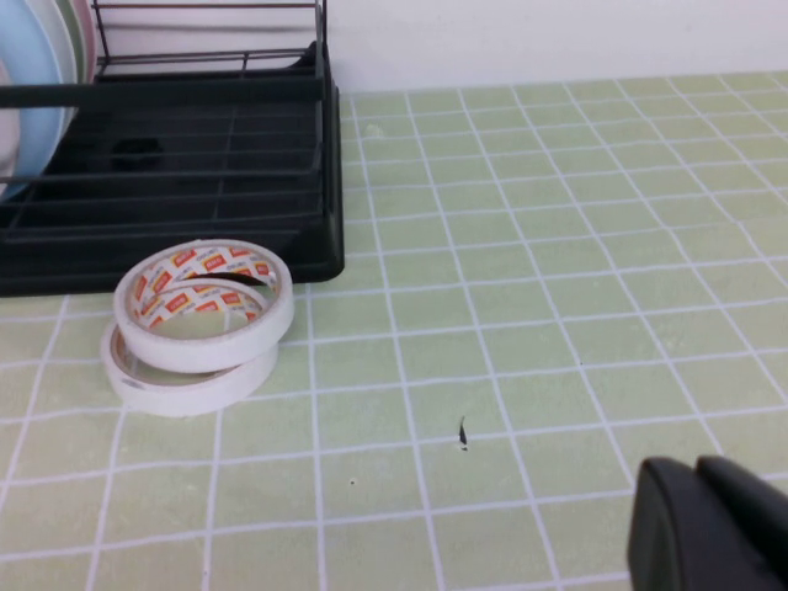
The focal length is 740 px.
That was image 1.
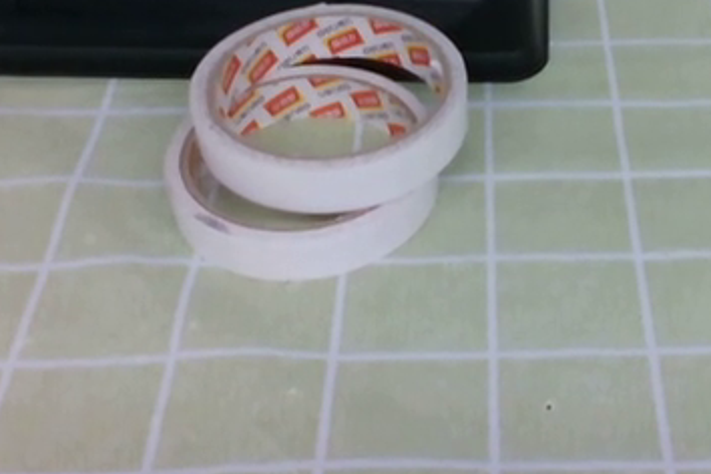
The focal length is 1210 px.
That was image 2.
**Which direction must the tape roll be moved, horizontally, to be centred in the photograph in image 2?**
right

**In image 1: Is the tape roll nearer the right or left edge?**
left

